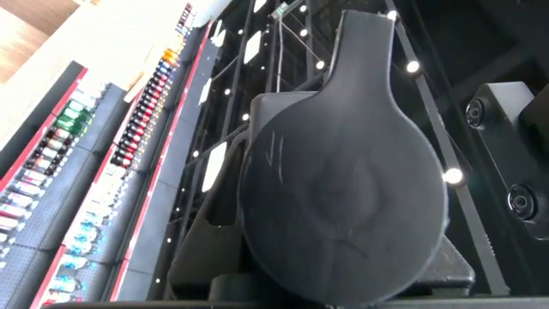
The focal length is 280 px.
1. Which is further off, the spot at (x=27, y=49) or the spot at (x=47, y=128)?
spot at (x=47, y=128)
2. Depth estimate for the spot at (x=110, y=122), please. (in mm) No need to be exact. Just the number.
1992
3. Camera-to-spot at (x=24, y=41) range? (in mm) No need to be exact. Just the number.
645
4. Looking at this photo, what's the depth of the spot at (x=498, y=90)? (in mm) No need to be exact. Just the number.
173
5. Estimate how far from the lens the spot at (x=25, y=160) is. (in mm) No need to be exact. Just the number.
1484
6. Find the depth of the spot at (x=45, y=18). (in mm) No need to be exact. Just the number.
657
